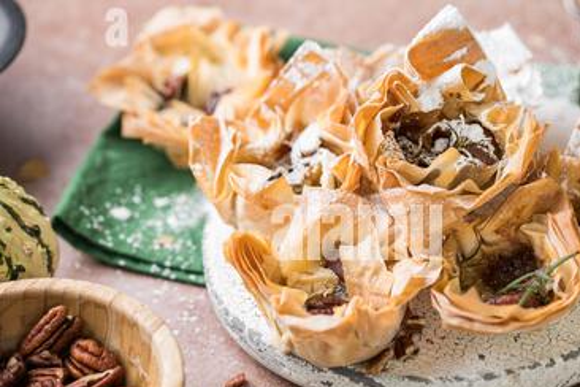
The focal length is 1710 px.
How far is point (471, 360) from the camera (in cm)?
68.9
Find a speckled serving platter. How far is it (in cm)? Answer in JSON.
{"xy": [450, 352], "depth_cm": 69.2}
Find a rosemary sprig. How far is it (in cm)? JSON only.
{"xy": [534, 279], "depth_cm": 68.1}
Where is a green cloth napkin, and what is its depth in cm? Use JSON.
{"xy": [167, 195], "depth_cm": 83.0}
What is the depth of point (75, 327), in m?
0.674
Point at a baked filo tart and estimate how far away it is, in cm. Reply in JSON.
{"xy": [330, 292], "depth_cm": 69.5}
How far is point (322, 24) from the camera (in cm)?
98.4
